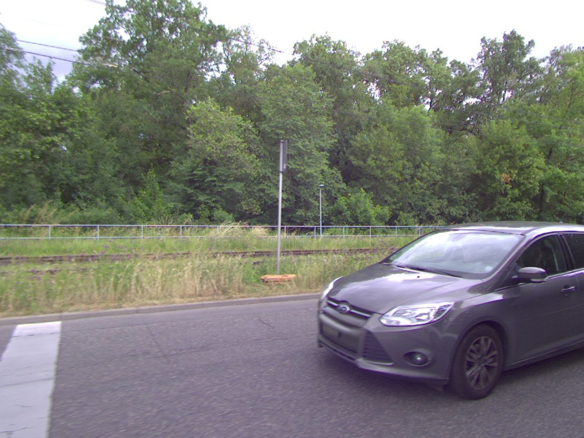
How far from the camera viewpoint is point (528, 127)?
40.1 meters

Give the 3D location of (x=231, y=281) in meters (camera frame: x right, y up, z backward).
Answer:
(-1.16, -1.16, -7.84)

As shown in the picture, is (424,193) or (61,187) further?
(424,193)

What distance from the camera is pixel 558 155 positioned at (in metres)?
40.1

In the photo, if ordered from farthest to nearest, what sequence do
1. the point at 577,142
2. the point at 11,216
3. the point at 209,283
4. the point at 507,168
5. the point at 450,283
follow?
the point at 577,142 > the point at 507,168 > the point at 11,216 > the point at 209,283 > the point at 450,283

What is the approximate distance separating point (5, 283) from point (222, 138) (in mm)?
20193

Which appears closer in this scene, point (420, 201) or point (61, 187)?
point (61, 187)

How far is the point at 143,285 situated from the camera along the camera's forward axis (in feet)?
23.5

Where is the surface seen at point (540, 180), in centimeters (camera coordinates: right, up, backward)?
(2228, 334, -3614)

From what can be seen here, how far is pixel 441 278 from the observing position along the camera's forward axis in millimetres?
3712

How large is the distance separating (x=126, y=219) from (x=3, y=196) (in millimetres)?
12016

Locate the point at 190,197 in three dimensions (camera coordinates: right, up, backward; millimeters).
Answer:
(-7509, 1533, -29931)

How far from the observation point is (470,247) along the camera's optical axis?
16.9ft

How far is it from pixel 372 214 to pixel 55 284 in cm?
2746

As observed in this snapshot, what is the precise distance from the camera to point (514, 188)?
34329 millimetres

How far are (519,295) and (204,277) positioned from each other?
212 inches

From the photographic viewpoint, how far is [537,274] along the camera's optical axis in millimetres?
3706

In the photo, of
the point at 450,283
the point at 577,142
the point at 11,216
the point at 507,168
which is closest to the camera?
the point at 450,283

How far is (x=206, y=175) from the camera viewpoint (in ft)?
93.8

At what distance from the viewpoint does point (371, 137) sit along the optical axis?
34.2m

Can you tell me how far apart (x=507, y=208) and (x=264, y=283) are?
33299 mm

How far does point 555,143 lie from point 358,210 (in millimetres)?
19886

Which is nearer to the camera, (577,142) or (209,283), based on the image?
(209,283)
